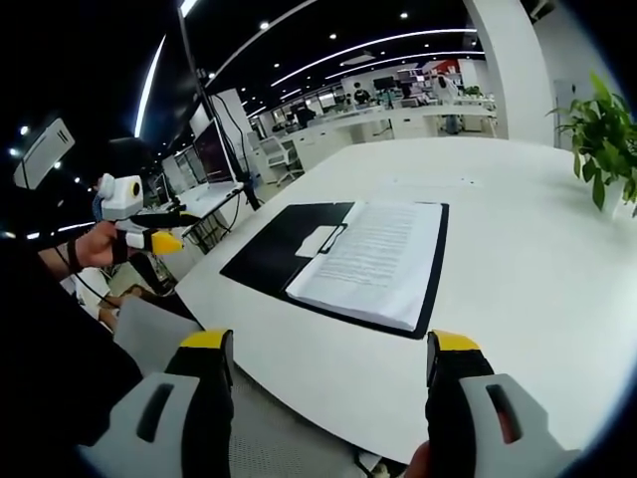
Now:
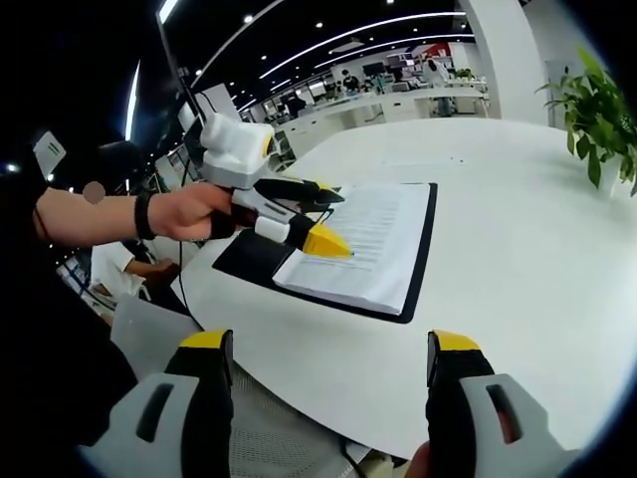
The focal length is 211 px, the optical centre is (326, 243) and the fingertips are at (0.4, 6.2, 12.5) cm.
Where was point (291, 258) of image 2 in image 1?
[304, 271]
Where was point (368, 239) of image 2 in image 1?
[382, 256]
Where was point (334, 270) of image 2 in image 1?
[349, 285]
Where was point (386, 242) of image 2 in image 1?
[400, 260]
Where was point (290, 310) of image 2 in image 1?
[300, 320]
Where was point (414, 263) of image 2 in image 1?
[428, 280]
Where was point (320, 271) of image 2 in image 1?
[335, 285]
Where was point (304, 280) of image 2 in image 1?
[318, 293]
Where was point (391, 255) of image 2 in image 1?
[405, 273]
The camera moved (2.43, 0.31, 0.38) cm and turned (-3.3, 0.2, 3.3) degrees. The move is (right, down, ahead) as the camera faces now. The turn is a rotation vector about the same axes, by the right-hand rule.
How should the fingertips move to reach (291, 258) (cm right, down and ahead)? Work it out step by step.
Match in image 1: (304, 271)
Lens distortion: small
Corrected for the turn = (304, 271) rotated by (3.3, -0.2, -3.3) degrees = (305, 260)
Disparity in x = 305 - 291 = 14 px
Pixels from centre = 305 - 326 = -21 px
Depth = (focal length * move right - pixels from centre * move ahead) / disparity = (211 * 2.43 - (-21) * 0.38) / 14 = (512.73 - (-7.98)) / 14 = 520.71 / 14 = 37.2 cm
Right of the camera ≈ -6.4 cm
Down from the camera ≈ 2.6 cm
From the fingertips = (right, down, depth) - fingertips = (-6.4, 2.6, 37.2) - (0.4, 6.2, 12.5) = (-6.8, -3.6, 24.7) cm
Between the fingers? no
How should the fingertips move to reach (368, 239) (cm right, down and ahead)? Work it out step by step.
Match in image 1: (382, 256)
Lens distortion: too large to triangulate
Estimated depth ≈ 33.7 cm
Right of the camera = (x - centre x) * depth / focal length = (368 - 326) * 33.7 / 211 = 6.7 cm
Down from the camera = (y - centre y) * depth / focal length = (239 - 243) * 33.7 / 211 = -0.6 cm
From the fingertips = (right, down, depth) - fingertips = (6.7, -0.6, 33.7) - (0.4, 6.2, 12.5) = (6.3, -6.8, 21.2) cm
Between the fingers? no
